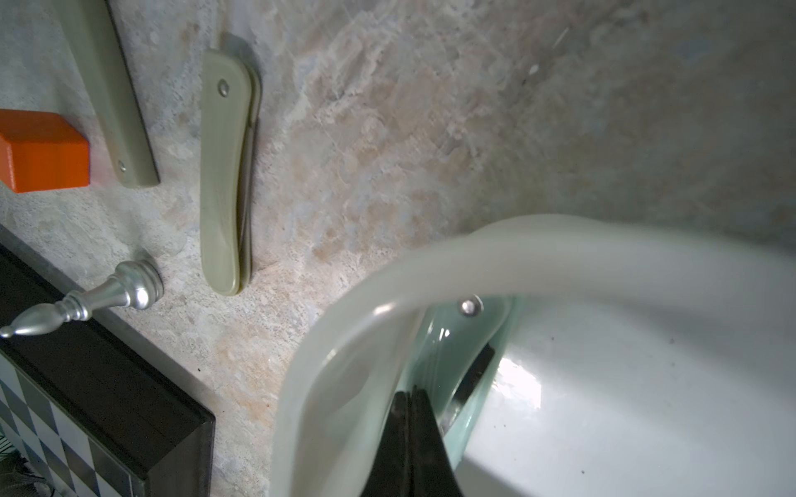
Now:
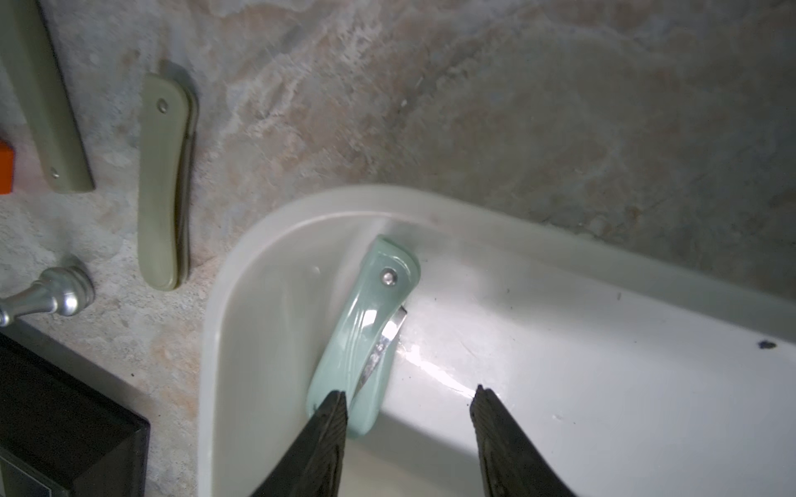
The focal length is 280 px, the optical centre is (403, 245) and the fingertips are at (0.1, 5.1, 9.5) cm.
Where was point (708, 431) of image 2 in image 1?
out of view
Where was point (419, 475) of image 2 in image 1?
out of view
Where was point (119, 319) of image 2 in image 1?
[185, 315]
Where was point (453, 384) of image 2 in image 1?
[564, 442]
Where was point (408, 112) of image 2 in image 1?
[538, 82]
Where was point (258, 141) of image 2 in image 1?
[329, 129]
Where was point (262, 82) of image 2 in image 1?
[337, 52]
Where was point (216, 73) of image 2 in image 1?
[282, 44]
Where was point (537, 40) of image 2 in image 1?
out of view
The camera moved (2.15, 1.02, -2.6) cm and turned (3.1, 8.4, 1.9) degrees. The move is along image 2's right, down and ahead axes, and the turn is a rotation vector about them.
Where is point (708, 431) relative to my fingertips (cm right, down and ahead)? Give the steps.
Match in image 1: out of view, so can't triangulate
Depth by eye ≈ 11.5 cm
Right of the camera ≈ 12.6 cm
Down from the camera ≈ 7.2 cm
From the fingertips = (right, down, depth) - fingertips = (12.6, 7.2, 11.5) - (0.1, 5.1, 9.5) = (12.5, 2.1, 2.0) cm
Is that point where the fingertips would close? no
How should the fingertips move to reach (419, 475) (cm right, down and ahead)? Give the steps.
Match in image 1: out of view, so can't triangulate
Depth by eye ≈ 14.8 cm
Right of the camera ≈ 0.8 cm
Down from the camera ≈ 11.4 cm
From the fingertips = (right, down, depth) - fingertips = (0.8, 11.4, 14.8) - (0.1, 5.1, 9.5) = (0.7, 6.3, 5.3) cm
Is that point where the fingertips would close? no
